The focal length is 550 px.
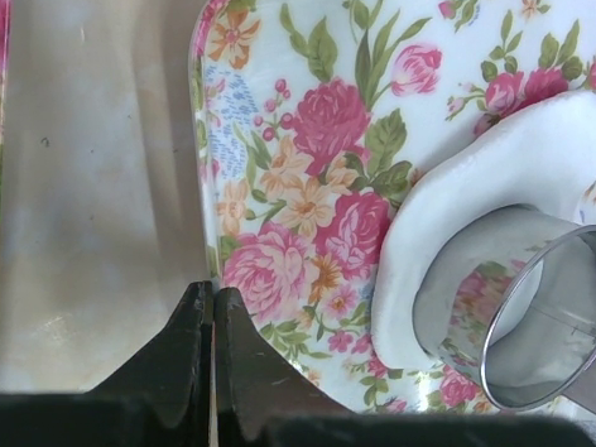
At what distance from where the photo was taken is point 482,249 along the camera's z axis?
0.190 meters

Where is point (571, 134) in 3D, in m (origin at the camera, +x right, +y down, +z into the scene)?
(0.094, -0.031, 0.208)

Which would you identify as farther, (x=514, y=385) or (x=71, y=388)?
(x=514, y=385)

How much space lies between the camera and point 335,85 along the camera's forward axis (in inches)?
6.25

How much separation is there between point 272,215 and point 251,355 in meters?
0.073

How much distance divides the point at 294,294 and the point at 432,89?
0.077m

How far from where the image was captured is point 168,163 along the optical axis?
142 mm

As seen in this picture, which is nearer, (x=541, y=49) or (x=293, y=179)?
(x=293, y=179)

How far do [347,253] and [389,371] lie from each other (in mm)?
59

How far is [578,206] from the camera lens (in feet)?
0.790

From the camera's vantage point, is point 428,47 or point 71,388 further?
point 428,47

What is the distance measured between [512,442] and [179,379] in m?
0.057

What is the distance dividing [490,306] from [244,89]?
101 mm

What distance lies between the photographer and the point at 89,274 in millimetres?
140

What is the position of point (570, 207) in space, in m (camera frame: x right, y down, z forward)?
(0.101, -0.006, 0.224)

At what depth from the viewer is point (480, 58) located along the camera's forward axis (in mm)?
185

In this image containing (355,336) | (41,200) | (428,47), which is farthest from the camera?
(355,336)

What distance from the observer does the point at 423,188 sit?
0.185 metres

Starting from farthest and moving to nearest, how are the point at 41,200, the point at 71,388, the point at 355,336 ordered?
the point at 355,336, the point at 71,388, the point at 41,200

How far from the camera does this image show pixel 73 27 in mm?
119

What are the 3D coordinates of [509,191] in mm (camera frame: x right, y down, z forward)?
(72, -11, 204)

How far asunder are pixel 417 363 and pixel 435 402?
0.101 feet

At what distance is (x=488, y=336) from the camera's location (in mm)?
177
